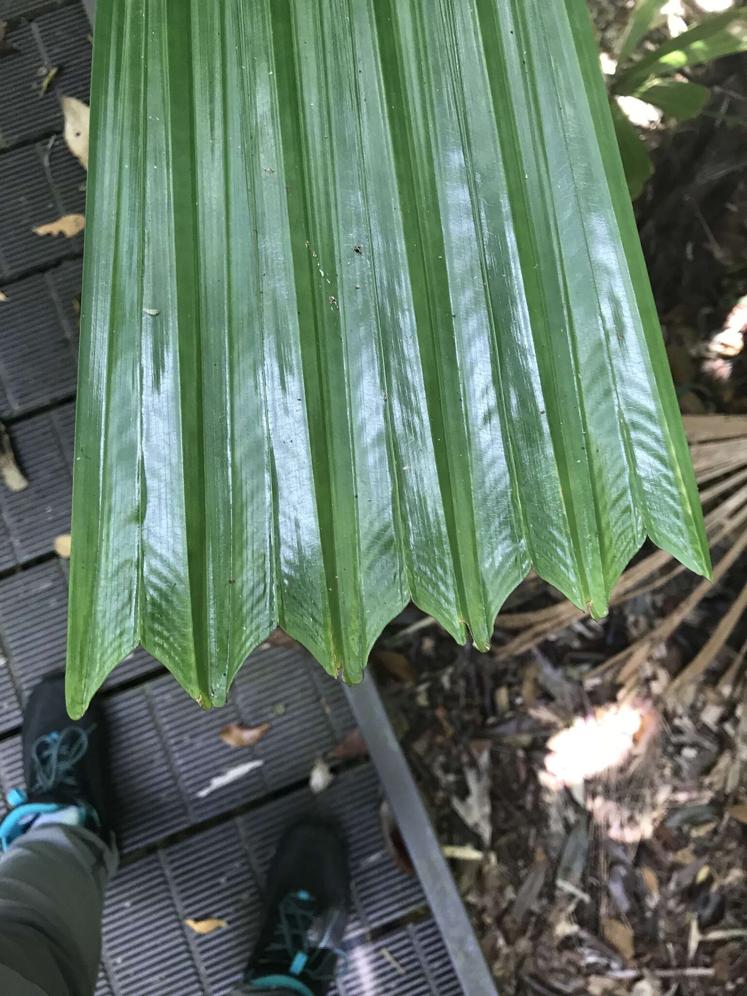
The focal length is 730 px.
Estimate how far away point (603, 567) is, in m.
0.571
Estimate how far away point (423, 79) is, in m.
0.573
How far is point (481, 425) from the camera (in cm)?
57.1
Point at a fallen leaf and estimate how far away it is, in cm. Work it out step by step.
Location: (477, 799)
Opposite edges: (483, 751), (483, 844)
Span in the image = 844 - 751 = 93 px
Physical span ≈ 13.0 cm
Depth = focal length * physical span / span in the image = 730 * 13.0 / 93 = 102.0 cm
